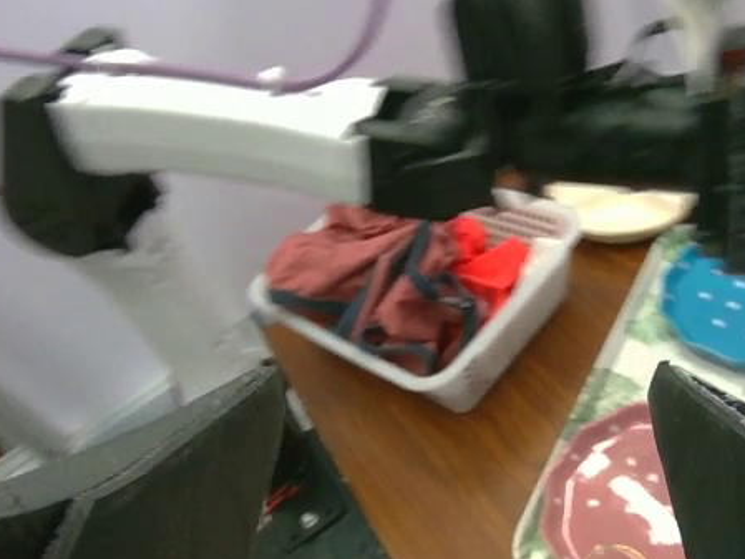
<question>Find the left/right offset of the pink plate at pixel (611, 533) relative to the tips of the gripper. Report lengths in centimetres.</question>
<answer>Best guess: 11.5 centimetres to the right.</answer>
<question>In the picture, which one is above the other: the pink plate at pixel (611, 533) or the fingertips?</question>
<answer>The fingertips appear above the pink plate at pixel (611, 533) in the picture.</answer>
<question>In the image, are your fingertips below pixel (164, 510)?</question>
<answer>No.</answer>
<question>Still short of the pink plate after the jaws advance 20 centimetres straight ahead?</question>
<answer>No.</answer>
